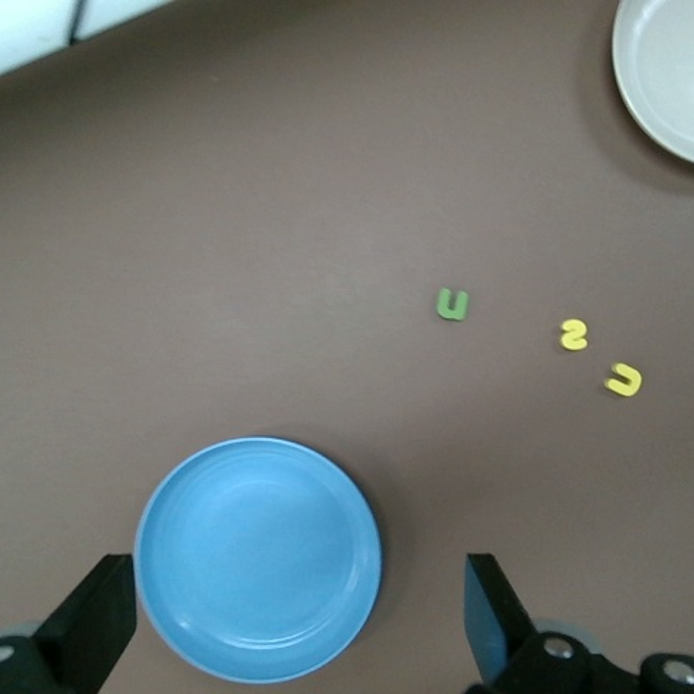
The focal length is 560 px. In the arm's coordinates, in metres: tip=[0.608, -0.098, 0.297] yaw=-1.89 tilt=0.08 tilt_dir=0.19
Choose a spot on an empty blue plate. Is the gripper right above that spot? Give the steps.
Empty blue plate: pixel (256, 558)
Going straight down, the gripper lands at: (340, 421)
Offset right in the picture ≈ -0.071 m
Offset up in the picture ≈ -0.113 m
Picture right, in the arm's axes = (cos(yaw), sin(yaw)) = (cos(-1.89), sin(-1.89)) = (-0.314, -0.949)
Picture up, in the arm's axes = (-sin(yaw), cos(yaw)) = (0.949, -0.314)
Move = offset right × picture right + offset up × picture up = -0.071 × (-0.314, -0.949) + (-0.113) × (0.949, -0.314) = (-0.085, 0.103) m
New position = tip + move = (0.608, -0.098) + (-0.085, 0.103) = (0.523, 0.005) m
Distance to move = √((-0.085)² + 0.103²) = 0.134 m
Lined up (within 0.02 m)? 0.134 ≥ 0.02, so no
